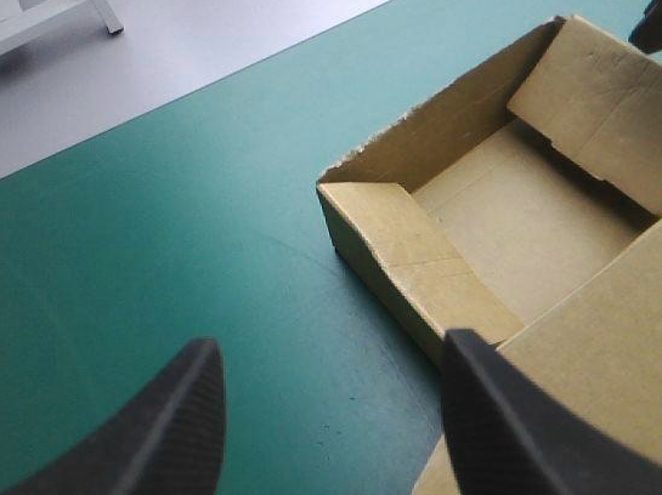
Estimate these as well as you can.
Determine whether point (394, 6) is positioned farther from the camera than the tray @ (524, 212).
Yes
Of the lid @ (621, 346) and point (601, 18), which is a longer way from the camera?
Point (601, 18)
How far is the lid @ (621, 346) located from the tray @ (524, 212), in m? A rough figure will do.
Around 0.19 m
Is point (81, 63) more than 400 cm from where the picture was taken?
No
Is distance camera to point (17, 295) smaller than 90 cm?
Yes
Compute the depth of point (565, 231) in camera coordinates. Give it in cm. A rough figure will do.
Around 54 cm
